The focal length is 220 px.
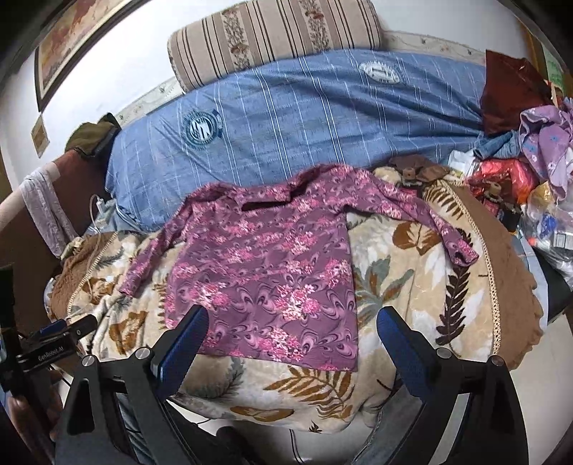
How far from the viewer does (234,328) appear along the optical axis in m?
0.324

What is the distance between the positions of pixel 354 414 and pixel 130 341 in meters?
0.463

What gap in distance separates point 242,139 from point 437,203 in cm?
55.4

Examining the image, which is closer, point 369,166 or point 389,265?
point 389,265

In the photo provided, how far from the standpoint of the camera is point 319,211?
0.496m

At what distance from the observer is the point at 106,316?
1.368ft

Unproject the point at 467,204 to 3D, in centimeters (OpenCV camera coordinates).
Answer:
(40.6, -9.1, 38.0)

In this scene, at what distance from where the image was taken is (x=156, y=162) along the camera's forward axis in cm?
62.6

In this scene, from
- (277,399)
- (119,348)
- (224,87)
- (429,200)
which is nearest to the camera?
(277,399)

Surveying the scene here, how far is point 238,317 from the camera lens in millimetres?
326

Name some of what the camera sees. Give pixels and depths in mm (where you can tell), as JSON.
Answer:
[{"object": "blanket", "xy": [394, 286], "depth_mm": 328}, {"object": "large blue checked cushion", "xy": [304, 118], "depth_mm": 548}, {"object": "striped pillow", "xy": [272, 36]}]

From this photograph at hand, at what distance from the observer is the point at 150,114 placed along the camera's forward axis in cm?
60.1

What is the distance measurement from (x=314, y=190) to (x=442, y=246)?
355 mm

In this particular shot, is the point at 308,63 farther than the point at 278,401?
Yes

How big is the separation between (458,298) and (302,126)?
22.08 inches

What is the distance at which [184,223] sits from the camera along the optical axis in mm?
616

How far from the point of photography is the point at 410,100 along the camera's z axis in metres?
0.462

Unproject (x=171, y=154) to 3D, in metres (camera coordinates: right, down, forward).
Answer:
(-0.399, -0.301, 0.616)
